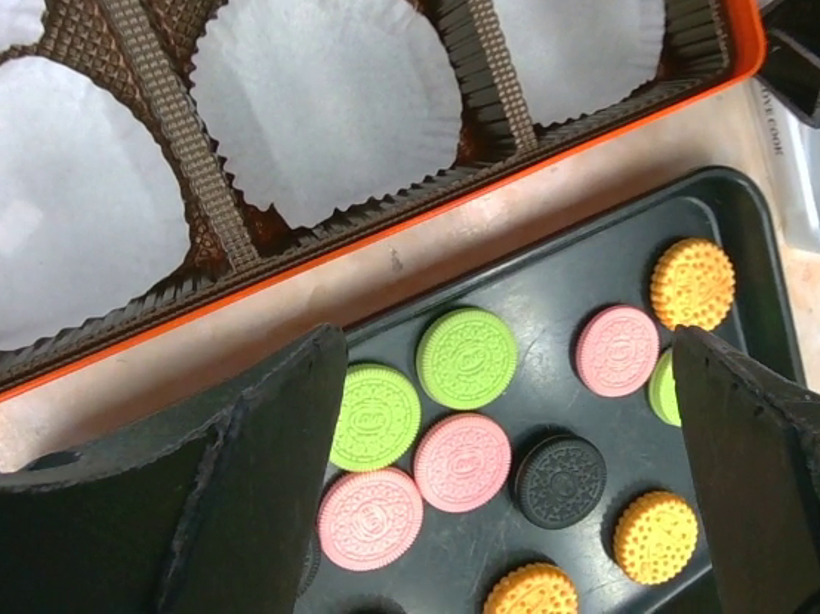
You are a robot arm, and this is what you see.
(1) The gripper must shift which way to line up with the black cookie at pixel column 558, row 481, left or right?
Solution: right
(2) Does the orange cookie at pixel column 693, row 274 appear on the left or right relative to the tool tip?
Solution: right
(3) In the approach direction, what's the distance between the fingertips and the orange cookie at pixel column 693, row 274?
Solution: about 4.6 inches
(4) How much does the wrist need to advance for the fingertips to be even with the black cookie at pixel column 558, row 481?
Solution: about 1.2 inches
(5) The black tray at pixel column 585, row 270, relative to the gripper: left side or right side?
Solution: right
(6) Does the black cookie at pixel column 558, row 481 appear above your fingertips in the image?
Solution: no
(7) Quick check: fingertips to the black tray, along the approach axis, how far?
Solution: about 4.3 inches
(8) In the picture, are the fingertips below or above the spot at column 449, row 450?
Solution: above
